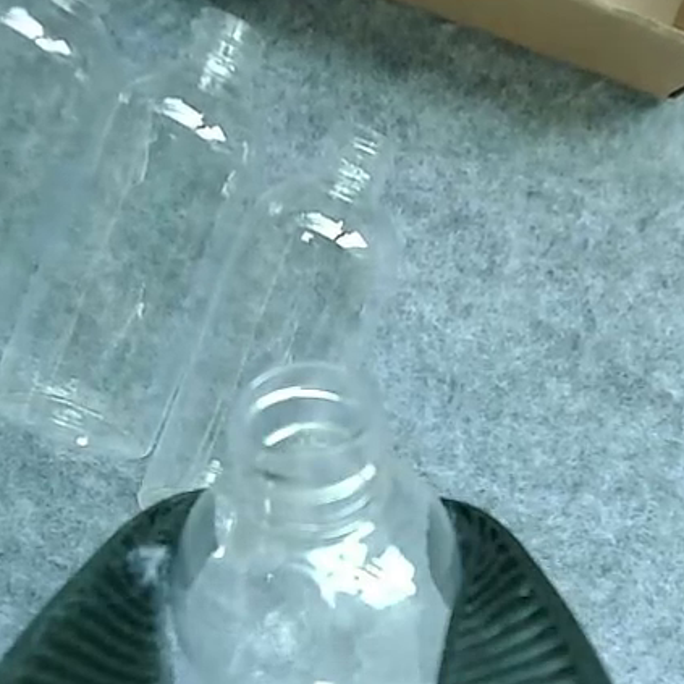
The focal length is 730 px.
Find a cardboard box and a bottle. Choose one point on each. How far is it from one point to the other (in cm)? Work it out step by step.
Cardboard box: pixel (662, 41), depth ≈ 17.5 cm
Bottle: pixel (112, 311), depth ≈ 20.7 cm
Offset in the image plane ≈ 15.5 cm
Depth offset = 20.7 - 17.5 = 3.2 cm
Total distance = sqrt(offset in the image plane^2 + depth offset^2) = sqrt(15.5^2 + 3.2^2) = 15.8 cm
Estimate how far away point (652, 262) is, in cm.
21.6
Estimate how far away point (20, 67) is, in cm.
19.9
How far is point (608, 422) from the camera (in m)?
0.220
